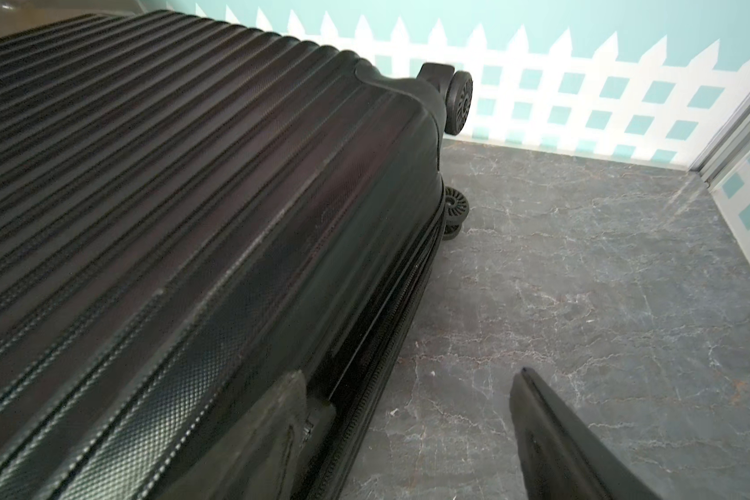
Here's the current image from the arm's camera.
Q: Does the suitcase at 217,217 appear on the left or right relative to the tool tip? Reply in plain English.
A: Left.
Q: Can you confirm the caster wheel at 454,198 lies to the right of the end effector? Yes or no?
A: Yes.
Q: What's the vertical misalignment between the gripper heading and the suitcase at 217,217, seen in the wrist cam? Roughly is fine. Reply in plain English.
A: Nudge it 3 cm up.
Q: How far does the arm still need to advance before the fingertips are even with the caster wheel at 454,198? Roughly is fine. Reply in plain English.
A: About 32 cm, forward only.
